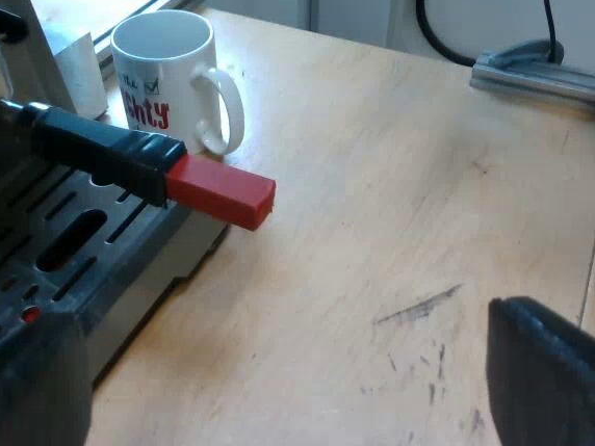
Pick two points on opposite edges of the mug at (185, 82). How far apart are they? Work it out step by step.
Physical span ~ 9.1 cm
Edge pixels: (121, 98), (228, 73)
Span in pixels = sqrt((228 - 121)**2 + (98 - 73)**2) = 110 px
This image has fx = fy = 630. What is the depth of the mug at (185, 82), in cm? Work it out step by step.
Distance = focal length * physical span / span in pixels = 630 * 9.1 / 110 = 52.1 cm
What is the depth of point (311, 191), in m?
0.502
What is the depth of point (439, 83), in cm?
61.4
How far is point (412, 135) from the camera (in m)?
0.554
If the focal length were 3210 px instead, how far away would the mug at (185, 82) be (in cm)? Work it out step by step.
Distance = focal length * physical span / span in pixels = 3210 * 9.1 / 110 = 265.6 cm
